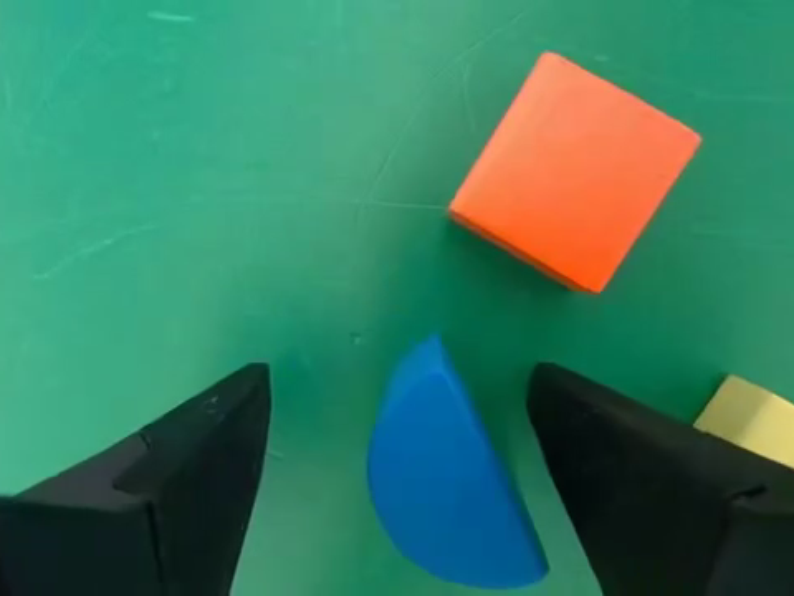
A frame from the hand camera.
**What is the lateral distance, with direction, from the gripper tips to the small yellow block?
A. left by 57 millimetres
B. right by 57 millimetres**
B

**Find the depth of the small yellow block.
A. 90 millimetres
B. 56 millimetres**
A

